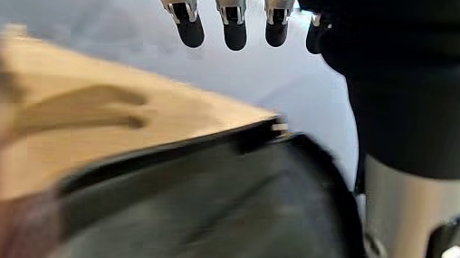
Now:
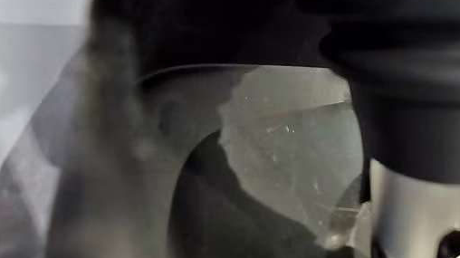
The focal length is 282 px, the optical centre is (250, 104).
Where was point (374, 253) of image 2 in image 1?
on the gripper
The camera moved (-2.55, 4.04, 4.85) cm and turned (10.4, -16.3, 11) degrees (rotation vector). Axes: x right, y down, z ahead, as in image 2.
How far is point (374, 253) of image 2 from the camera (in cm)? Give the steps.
Same point in image 1: it moves with the camera, so can't triangulate
Estimated depth ~ 8.5 cm
